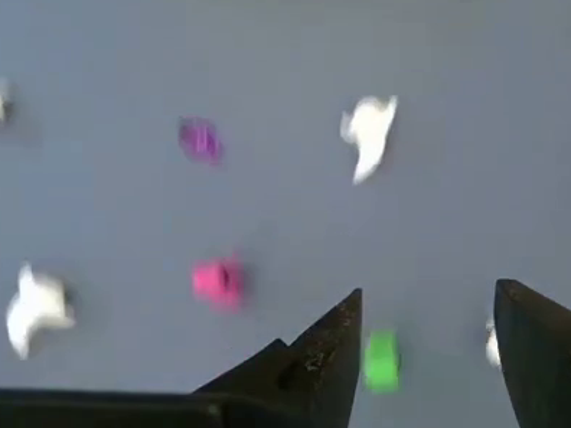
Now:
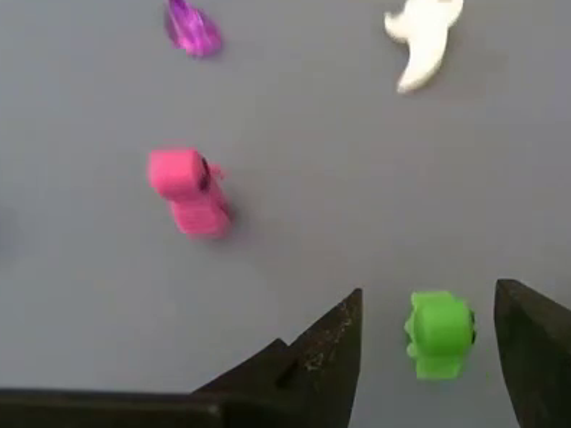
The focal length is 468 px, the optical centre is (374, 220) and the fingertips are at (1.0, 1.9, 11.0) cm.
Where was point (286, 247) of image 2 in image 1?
[285, 304]
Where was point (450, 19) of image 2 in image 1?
[386, 125]
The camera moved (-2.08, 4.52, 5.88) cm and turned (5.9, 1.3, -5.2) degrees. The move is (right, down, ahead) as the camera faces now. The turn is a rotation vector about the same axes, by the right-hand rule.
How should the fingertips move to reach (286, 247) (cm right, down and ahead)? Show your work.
Match in image 1: (285, 304)
Lens distortion: small
Corrected for the turn = (285, 304) rotated by (-5.9, -1.3, 5.2) degrees = (262, 346)
Shift in y = 346 - 247 = 99 px
Pixels from centre = 346 - 220 = 126 px
Depth = (focal length × move down - pixels from centre × move ahead) / shift = (468 × 4.52 - 126 × 5.88) / 99 = (2115.36 - 740.88) / 99 = 1374.48 / 99 = 13.9 cm
Right of the camera = (x - centre x) × depth / focal length = (286 - 374) × 13.9 / 468 = -2.6 cm
Down from the camera = (y - centre y) × depth / focal length = (247 - 220) × 13.9 / 468 = 0.8 cm
Offset = (right, down, depth) - fingertips = (-2.6, 0.8, 13.9) - (1.0, 1.9, 11.0) = (-3.6, -1.1, 2.9) cm
Between the fingers? no
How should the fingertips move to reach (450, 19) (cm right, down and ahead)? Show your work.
Match in image 1: (386, 125)
Lens distortion: small
Corrected for the turn = (386, 125) rotated by (-5.9, -1.3, 5.2) degrees = (382, 175)
Shift in y = 175 - 19 = 156 px
Pixels from centre = 175 - 220 = -45 px
Depth = (focal length × move down - pixels from centre × move ahead) / shift = (468 × 4.52 - (-45) × 5.88) / 156 = (2115.36 - (-264.6)) / 156 = 2379.96 / 156 = 15.3 cm
Right of the camera = (x - centre x) × depth / focal length = (450 - 374) × 15.3 / 468 = 2.5 cm
Down from the camera = (y - centre y) × depth / focal length = (19 - 220) × 15.3 / 468 = -6.6 cm
Offset = (right, down, depth) - fingertips = (2.5, -6.6, 15.3) - (1.0, 1.9, 11.0) = (1.5, -8.5, 4.3) cm
Between the fingers? no
